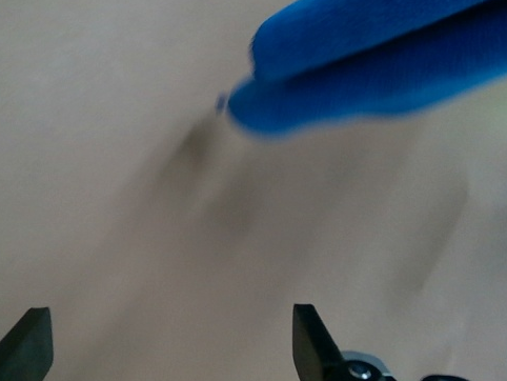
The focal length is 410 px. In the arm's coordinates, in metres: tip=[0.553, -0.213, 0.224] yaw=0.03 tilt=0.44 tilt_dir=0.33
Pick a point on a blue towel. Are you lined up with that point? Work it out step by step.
Blue towel: pixel (429, 21)
Spot straight below the gripper: (85, 238)
Offset right in the picture ≈ 0.119 m
Offset up in the picture ≈ 0.125 m
Picture right, in the arm's axes = (cos(yaw), sin(yaw)) = (cos(0.03), sin(0.03)) = (1.000, 0.030)
Picture up, in the arm's axes = (-sin(yaw), cos(yaw)) = (-0.030, 1.000)
Move = offset right · picture right + offset up · picture up = 0.119 · (1.000, 0.030) + 0.125 · (-0.030, 1.000) = (0.115, 0.129) m
New position = tip + move = (0.553, -0.213) + (0.115, 0.129) = (0.668, -0.084) m
Distance to move = √(0.115² + 0.129²) = 0.173 m
Lined up (within 0.02 m)? 0.173 ≥ 0.02, so no
